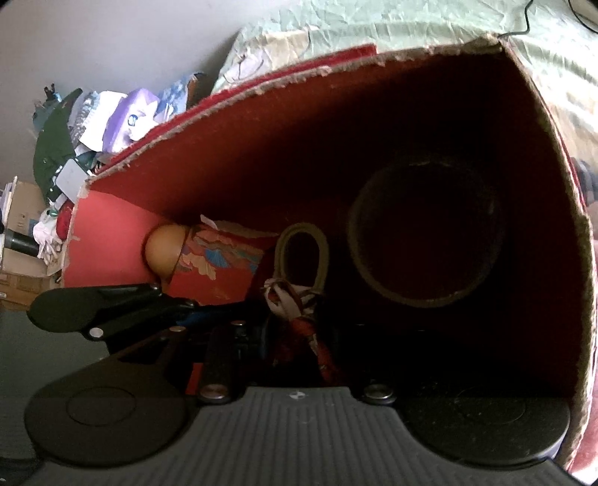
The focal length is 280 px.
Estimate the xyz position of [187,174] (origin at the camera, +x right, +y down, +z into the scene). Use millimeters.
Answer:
(-69, -43, 161)

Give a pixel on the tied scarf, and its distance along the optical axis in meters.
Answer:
[295, 299], 0.114 meters

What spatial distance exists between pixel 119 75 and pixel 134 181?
1.830 feet

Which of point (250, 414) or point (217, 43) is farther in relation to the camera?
point (217, 43)

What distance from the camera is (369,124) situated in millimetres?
113

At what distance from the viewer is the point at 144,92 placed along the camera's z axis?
1.330 feet

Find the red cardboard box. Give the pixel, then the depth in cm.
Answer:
(262, 157), 14.4 cm

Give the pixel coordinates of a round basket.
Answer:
(426,239)

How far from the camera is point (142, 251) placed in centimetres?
21.9

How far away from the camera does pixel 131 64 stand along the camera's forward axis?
0.448 m

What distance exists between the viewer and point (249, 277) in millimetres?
172

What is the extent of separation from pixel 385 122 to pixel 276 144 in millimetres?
53

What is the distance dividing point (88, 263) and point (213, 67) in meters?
0.500

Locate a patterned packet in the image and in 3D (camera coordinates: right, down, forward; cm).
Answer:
(221, 269), at (-5.2, 1.8, 18.2)

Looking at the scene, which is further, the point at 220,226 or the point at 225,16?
the point at 225,16

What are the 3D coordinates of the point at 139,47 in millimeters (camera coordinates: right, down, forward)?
(-335, -413, 407)

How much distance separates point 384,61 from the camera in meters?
0.078

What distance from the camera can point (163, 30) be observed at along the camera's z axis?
380 millimetres

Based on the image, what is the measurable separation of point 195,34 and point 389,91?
51.9 centimetres

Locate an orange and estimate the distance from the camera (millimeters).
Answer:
(165, 247), 212 millimeters

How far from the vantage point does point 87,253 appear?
0.168 m

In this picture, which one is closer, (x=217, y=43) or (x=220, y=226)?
(x=220, y=226)
